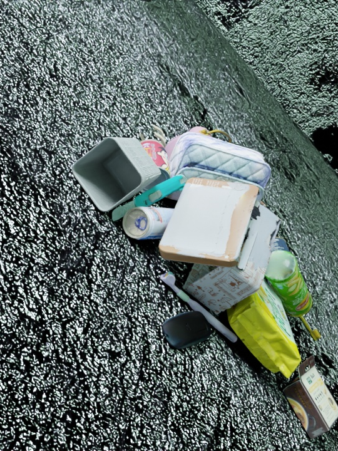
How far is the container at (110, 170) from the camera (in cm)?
92.7
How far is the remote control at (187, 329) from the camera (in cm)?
89.2
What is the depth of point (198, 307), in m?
0.95
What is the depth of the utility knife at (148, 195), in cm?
98.3
